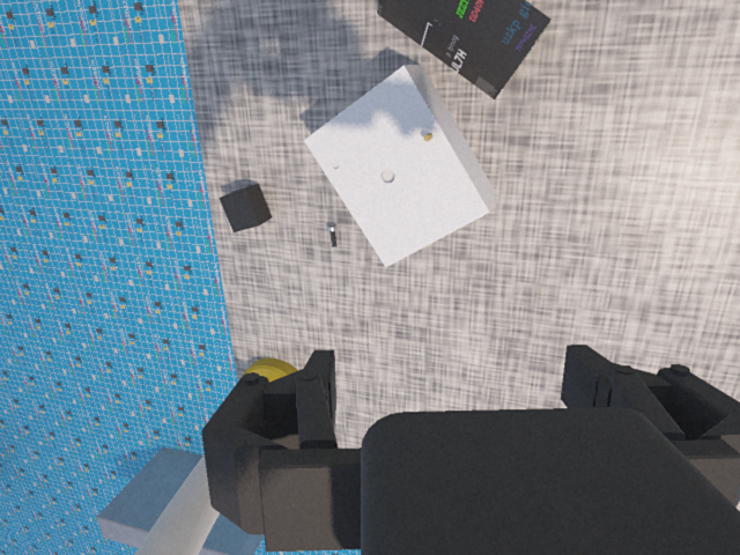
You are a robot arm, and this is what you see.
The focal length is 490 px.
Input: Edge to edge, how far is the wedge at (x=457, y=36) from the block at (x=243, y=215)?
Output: 199 millimetres
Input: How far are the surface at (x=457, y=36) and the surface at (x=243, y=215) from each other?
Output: 260 millimetres
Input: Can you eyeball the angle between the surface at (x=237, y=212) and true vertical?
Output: 90°
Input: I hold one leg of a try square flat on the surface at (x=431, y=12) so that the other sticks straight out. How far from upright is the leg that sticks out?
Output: 55°
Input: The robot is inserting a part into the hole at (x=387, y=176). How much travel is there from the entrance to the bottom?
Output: 5 millimetres
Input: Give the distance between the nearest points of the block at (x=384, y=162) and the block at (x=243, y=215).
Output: 101 millimetres
